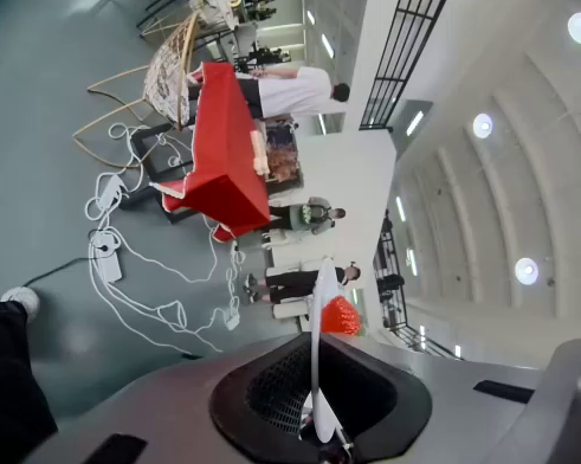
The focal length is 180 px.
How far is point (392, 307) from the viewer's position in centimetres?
482.3

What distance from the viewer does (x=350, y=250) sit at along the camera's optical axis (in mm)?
3617

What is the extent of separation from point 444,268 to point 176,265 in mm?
6749

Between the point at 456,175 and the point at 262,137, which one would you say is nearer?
the point at 262,137

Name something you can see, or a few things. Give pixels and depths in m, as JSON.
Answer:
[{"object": "plate", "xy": [315, 341], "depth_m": 0.094}, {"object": "strawberries", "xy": [340, 319], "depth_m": 0.115}]

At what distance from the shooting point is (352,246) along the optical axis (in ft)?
11.89

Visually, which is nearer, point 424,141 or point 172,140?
point 172,140

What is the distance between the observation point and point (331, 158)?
3.98 metres

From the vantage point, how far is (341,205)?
12.280ft

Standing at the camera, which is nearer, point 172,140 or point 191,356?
point 191,356

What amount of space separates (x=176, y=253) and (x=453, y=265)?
6642 millimetres

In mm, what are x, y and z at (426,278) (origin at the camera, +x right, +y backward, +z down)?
(4654, -4973, 1570)

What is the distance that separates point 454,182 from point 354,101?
12.429 feet

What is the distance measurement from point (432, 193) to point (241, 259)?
614.5 centimetres

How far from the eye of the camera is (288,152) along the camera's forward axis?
3.204 feet

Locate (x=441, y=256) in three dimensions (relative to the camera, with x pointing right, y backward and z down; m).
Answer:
(4.944, -4.620, 0.735)

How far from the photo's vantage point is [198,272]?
140.3 cm

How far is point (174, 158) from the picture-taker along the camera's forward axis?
4.220 feet
